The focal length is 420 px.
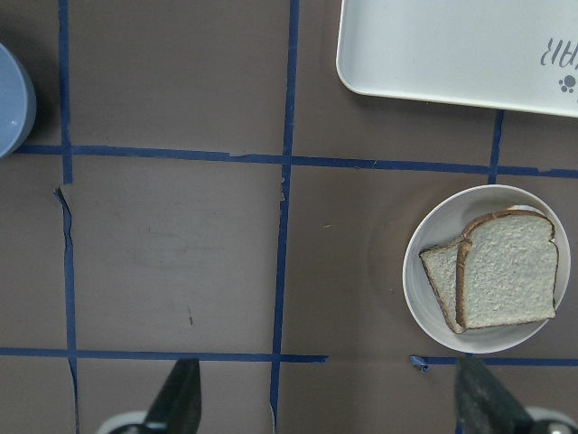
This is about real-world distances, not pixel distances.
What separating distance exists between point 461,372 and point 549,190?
0.445m

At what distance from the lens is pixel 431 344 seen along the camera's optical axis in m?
0.532

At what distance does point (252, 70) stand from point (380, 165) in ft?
0.568

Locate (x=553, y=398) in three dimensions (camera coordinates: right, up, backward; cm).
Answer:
(33.8, -23.8, -55.3)

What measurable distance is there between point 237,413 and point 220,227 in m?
0.242

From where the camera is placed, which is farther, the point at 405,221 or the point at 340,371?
the point at 340,371

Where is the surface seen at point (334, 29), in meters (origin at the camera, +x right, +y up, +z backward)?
(0.040, 0.195, -0.438)

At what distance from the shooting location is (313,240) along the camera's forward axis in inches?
19.26

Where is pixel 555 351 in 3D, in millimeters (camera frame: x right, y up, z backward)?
(331, -171, -537)

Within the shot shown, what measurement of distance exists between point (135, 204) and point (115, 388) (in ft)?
0.762

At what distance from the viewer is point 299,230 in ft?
1.592

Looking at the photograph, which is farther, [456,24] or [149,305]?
[149,305]

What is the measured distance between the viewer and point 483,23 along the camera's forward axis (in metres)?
0.443

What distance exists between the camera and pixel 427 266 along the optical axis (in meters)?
0.485

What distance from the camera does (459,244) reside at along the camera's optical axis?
47.6 centimetres

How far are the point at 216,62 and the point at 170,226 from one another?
0.184 metres

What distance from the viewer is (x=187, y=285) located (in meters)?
0.491

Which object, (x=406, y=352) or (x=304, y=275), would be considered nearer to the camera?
(x=304, y=275)

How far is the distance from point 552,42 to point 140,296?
0.537m

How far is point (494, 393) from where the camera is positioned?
0.115 metres

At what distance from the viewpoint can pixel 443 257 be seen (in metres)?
0.480
